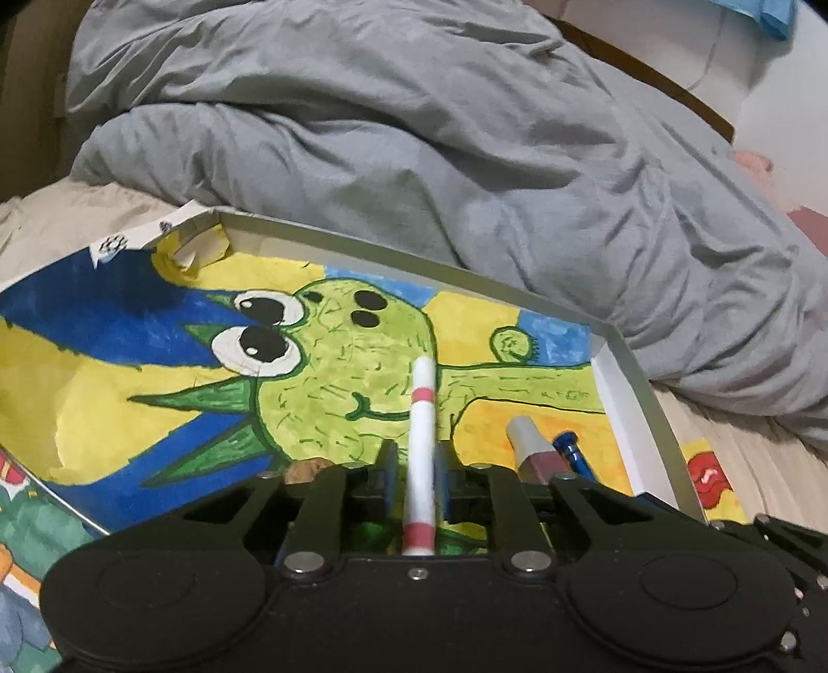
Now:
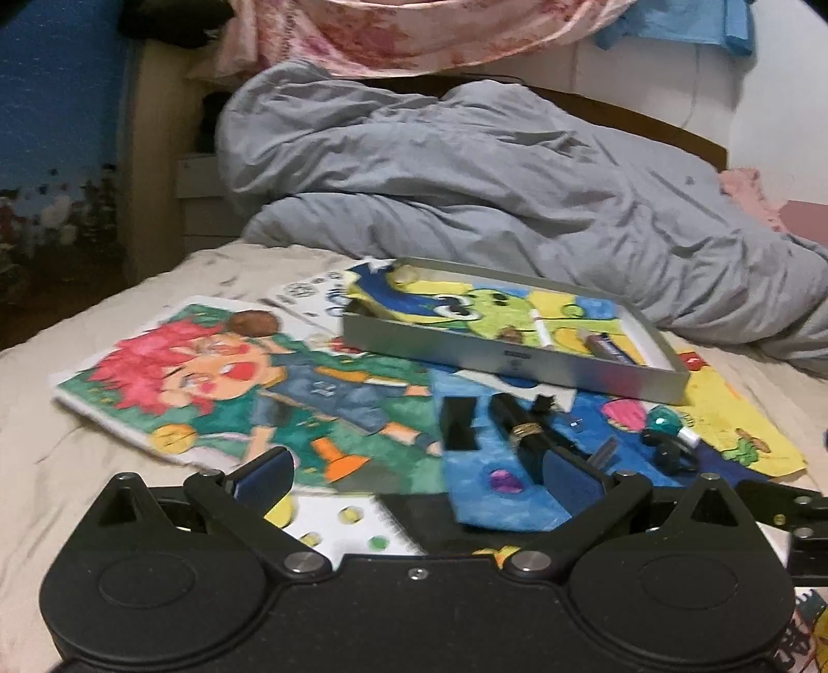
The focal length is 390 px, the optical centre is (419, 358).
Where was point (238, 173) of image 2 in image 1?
[74, 87]
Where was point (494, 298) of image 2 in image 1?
[356, 304]
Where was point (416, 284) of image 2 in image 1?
[222, 265]
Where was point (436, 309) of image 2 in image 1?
[218, 341]
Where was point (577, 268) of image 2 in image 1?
[535, 259]
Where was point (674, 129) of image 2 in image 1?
[678, 88]
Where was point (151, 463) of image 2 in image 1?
out of view
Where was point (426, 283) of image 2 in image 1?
[245, 262]
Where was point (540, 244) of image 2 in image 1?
[470, 201]
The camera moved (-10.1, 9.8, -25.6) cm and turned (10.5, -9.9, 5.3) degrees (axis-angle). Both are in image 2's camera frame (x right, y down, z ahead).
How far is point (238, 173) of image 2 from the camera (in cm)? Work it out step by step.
In image 1: (74, 87)
Lens distortion: too large to triangulate
Depth ≈ 68.8 cm
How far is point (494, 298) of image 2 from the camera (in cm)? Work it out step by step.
In image 1: (356, 304)
Lens distortion: small
Corrected for the turn = (356, 304) rotated by (-10.5, 9.9, -5.3) degrees = (423, 379)
Disparity in y = 379 − 298 = 81 px
Pixels from centre = 379 − 358 = 21 px
Depth = (focal length × move down − pixels from centre × move ahead) / disparity = (390 × 9.8 − 21 × (-25.6)) / 81 = (3822 − (-537.6)) / 81 = 4359.6 / 81 = 53.8 cm
